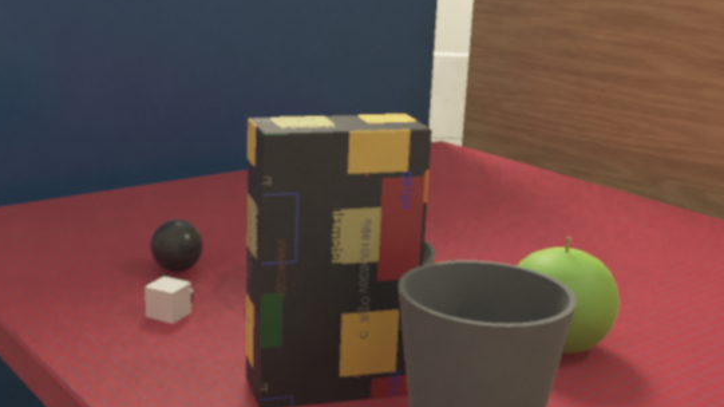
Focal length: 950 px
- So how far away from us is the cup located at x=481, y=366 in this picture?
A. 87.0 cm
B. 43.8 cm
- B
- depth from camera for the box located at x=331, y=255
A. 14.5 cm
B. 96.2 cm
C. 51.2 cm
D. 27.2 cm
- C
- depth from camera for the surface at x=236, y=36
A. 54.9 cm
B. 101.8 cm
- B
- How far does the camera sit from the surface at x=398, y=135?
A. 23.8 cm
B. 50.4 cm
- B
- Determine whether the surface at x=558, y=404 is located at a distance greater than 100 cm from the camera.
A. No
B. Yes
- A
- For this image, determine the depth of the surface at x=471, y=309.
A. 51.1 cm
B. 93.9 cm
C. 172.2 cm
- A
- Which one is more in the foreground, the ball located at x=177, y=245 or the surface at x=402, y=78?
A. the surface at x=402, y=78
B. the ball located at x=177, y=245
- B
- Looking at this photo, is the surface at x=692, y=366 or the surface at x=36, y=55 farther from where the picture was taken?
A. the surface at x=692, y=366
B. the surface at x=36, y=55
- B
